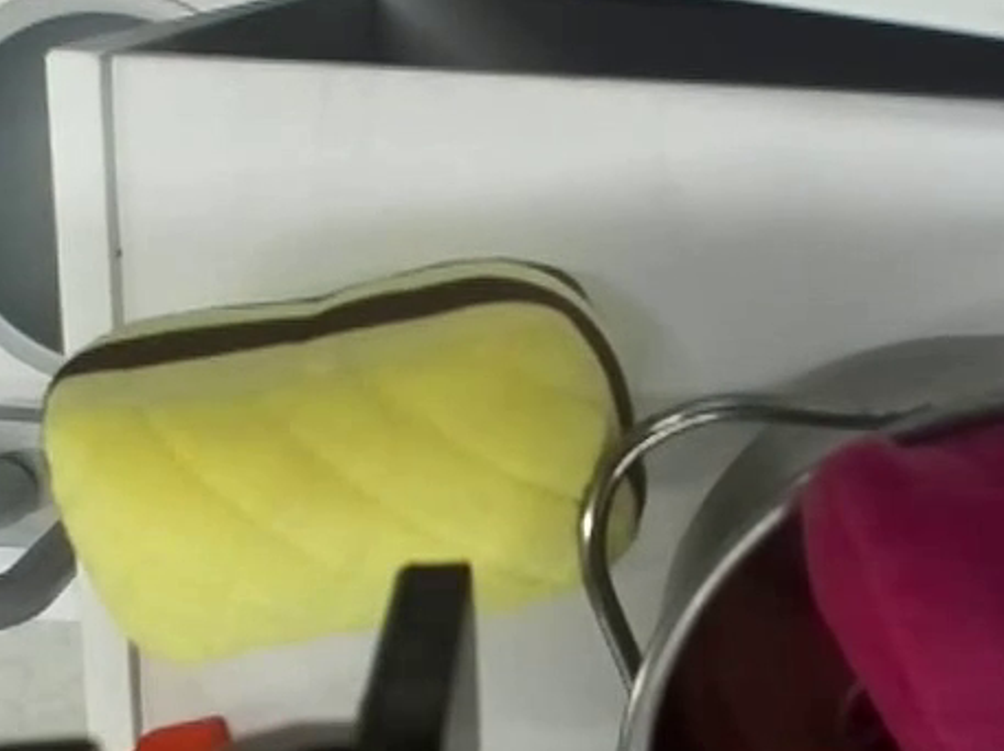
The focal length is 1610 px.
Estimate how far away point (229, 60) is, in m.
0.26
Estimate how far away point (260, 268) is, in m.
0.27
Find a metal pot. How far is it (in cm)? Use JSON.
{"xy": [910, 389], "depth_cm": 22.7}
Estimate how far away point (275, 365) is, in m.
0.23
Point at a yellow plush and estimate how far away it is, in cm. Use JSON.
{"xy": [326, 440], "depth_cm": 22.3}
